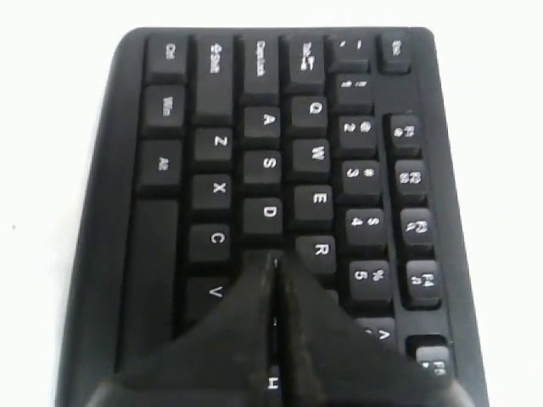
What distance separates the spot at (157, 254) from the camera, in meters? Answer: 0.151 meters
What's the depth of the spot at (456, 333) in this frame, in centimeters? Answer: 14.8 centimeters
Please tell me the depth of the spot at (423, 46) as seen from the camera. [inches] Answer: 7.3 inches
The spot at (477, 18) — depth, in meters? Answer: 0.212 meters
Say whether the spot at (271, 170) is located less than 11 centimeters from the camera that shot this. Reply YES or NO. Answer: NO
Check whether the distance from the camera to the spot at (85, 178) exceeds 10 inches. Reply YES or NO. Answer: NO
